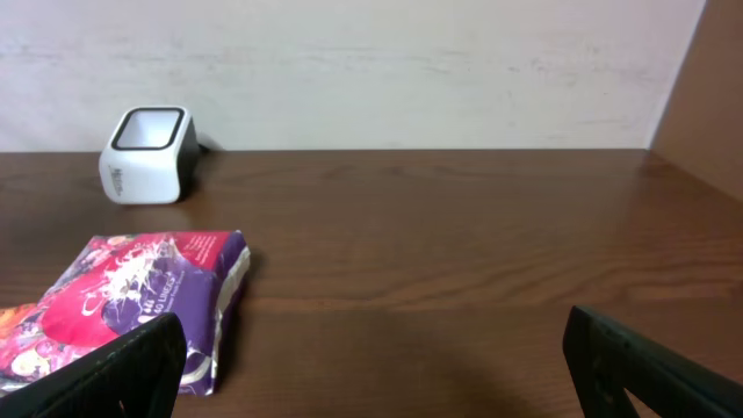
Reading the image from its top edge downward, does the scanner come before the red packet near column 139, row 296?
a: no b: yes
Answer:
b: yes
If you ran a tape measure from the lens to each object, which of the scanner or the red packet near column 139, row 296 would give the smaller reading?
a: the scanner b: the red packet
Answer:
b: the red packet
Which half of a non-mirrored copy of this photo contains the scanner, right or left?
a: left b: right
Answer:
a: left
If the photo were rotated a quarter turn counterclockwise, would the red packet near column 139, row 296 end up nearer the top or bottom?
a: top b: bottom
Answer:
b: bottom
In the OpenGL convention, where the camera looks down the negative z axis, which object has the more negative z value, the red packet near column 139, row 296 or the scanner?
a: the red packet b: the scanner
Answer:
b: the scanner
